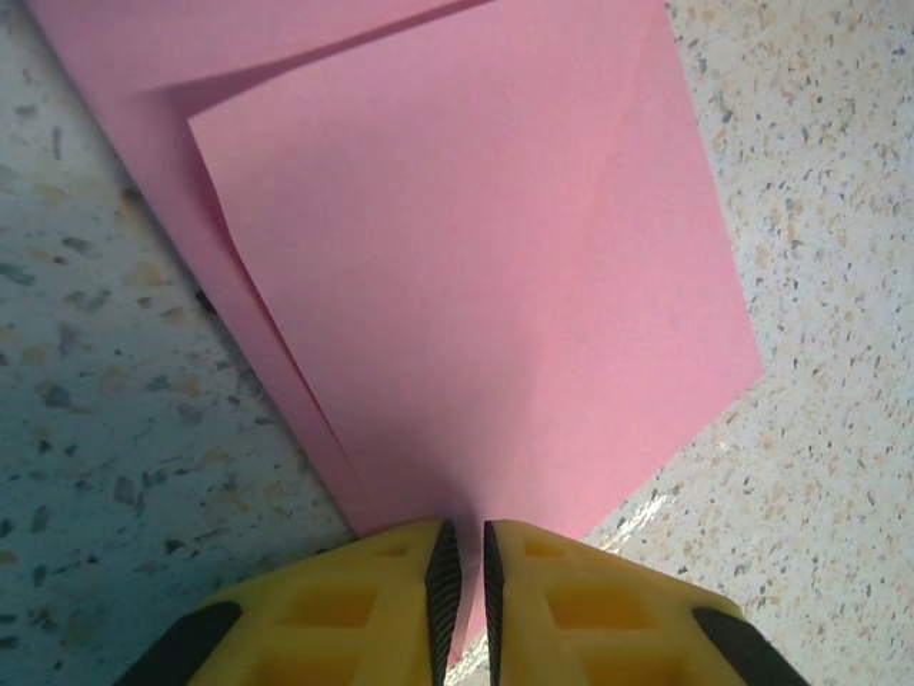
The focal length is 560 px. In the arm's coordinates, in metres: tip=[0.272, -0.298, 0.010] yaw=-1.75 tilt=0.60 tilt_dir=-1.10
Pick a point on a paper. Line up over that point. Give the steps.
Paper: pixel (449, 225)
Spot straight below the gripper: (462, 544)
Offset right in the image: about -0.003 m
Offset up in the image: about 0.052 m
Image right, in the arm's axes = (cos(yaw), sin(yaw)) = (cos(-1.75), sin(-1.75)) = (-0.178, -0.984)
Image up, in the arm's axes = (-sin(yaw), cos(yaw)) = (0.984, -0.178)
Move = offset right * image right + offset up * image up = -0.003 * (-0.178, -0.984) + 0.052 * (0.984, -0.178) = (0.052, -0.006) m
Target = tip + move = (0.272, -0.298) + (0.052, -0.006) = (0.324, -0.304) m
Length of the move = sqrt(0.052^2 + (-0.006)^2) = 0.052 m
Already lined up (within 0.02 m)? 0.052 >= 0.02, so no
